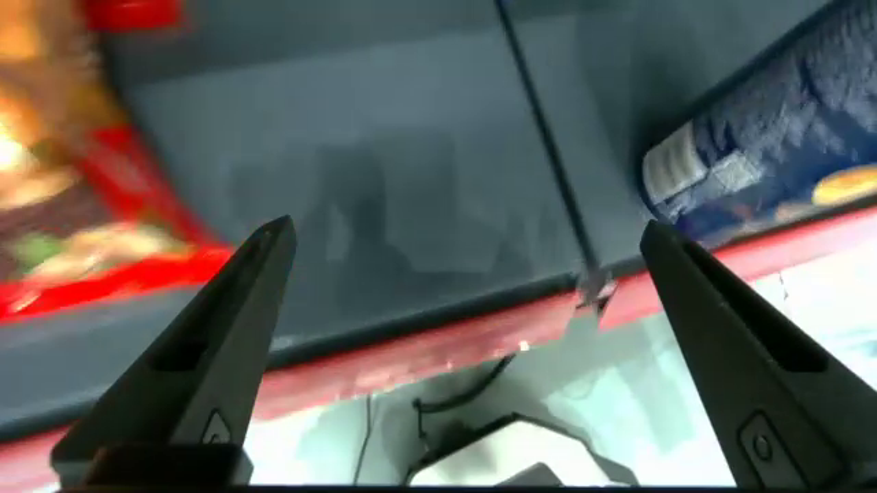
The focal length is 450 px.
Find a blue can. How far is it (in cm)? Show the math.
Pixel: (769, 159)
Edge pixels: (744, 80), (841, 203)
Span in the image = sqrt((841 - 744)^2 + (203 - 80)^2) = 157 px
Physical span ≈ 5.3 cm
Distance = focal length * physical span / span in the image = 450 * 5.3 / 157 = 15.2 cm
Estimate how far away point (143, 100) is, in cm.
19.7
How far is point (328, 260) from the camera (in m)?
0.191
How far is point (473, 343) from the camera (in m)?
0.207
